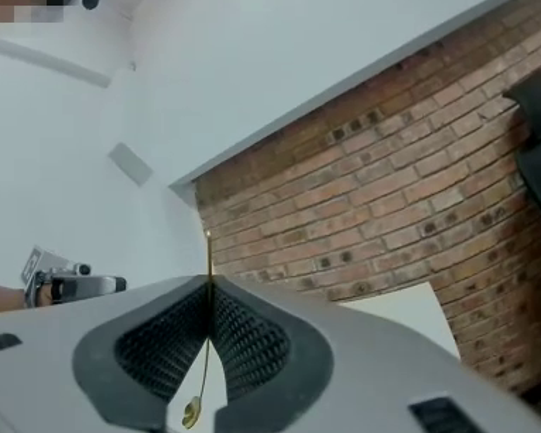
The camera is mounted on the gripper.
Operator: Say how far the spot at (222, 331) is from the spot at (100, 89). (Unit: cm)
Robot: 142.4
Operator: Estimate the camera's range to the spot at (100, 89). (Unit: cm)
Robot: 84.4
Operator: So how far away from us is the spot at (60, 129) in this picture? (Unit: cm)
Robot: 63.2
Operator: Let me know the depth of the spot at (184, 179). (Unit: cm)
Robot: 91.4
